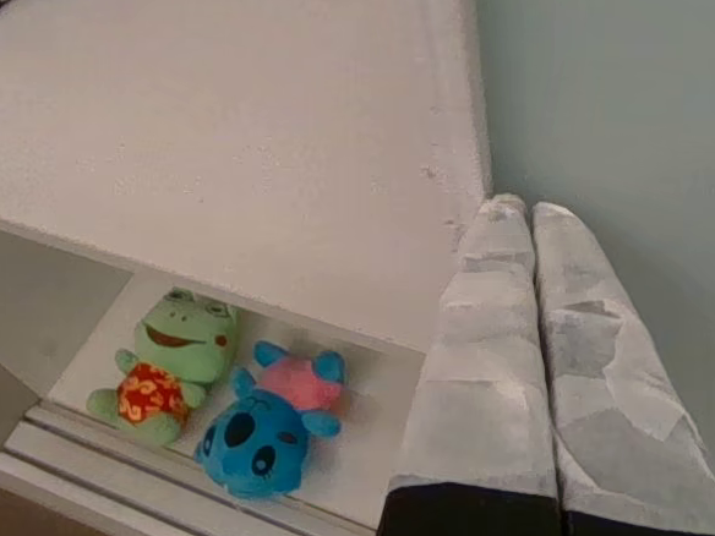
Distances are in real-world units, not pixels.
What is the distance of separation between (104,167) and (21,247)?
0.411m

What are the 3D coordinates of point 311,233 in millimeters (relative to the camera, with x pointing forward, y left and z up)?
(505, 28, 22)

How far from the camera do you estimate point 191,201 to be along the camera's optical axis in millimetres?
534

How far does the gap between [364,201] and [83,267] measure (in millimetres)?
604

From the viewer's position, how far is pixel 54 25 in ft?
2.162

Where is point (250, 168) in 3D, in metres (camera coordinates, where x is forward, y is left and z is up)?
(0.542, 0.071, 0.067)

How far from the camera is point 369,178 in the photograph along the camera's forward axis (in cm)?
52.0

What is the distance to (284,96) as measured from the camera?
1.883ft

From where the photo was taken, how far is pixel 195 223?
52.3cm

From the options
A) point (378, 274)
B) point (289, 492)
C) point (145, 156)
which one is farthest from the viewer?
point (289, 492)

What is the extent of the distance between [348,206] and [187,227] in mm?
105

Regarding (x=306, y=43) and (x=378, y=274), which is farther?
(x=306, y=43)

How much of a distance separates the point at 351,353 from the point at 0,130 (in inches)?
19.51

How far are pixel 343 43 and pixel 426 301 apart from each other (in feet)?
0.776

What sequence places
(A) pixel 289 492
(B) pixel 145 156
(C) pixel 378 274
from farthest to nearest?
(A) pixel 289 492, (B) pixel 145 156, (C) pixel 378 274

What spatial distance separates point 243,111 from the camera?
1.879ft

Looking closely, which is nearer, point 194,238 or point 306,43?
point 194,238

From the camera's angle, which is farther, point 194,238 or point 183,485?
point 183,485

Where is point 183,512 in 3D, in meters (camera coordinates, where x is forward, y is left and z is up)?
(0.920, 0.196, -0.279)

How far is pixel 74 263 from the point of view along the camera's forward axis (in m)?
0.997

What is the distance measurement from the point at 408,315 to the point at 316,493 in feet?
1.617

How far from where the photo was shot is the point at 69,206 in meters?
0.548

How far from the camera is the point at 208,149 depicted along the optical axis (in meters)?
0.557
